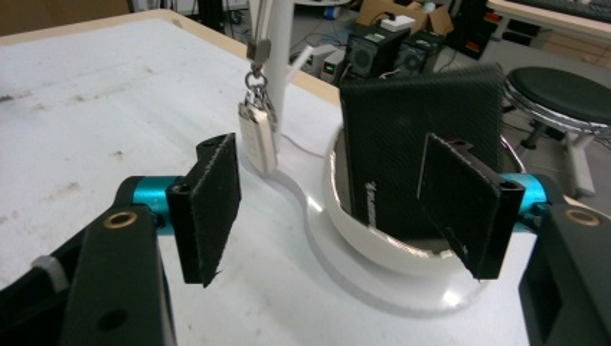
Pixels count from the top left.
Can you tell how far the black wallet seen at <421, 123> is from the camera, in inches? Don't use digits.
eight inches

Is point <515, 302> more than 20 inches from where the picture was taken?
no

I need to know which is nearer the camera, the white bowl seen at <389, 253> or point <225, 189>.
point <225, 189>

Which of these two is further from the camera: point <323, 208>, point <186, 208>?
point <323, 208>

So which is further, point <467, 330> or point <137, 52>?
point <137, 52>

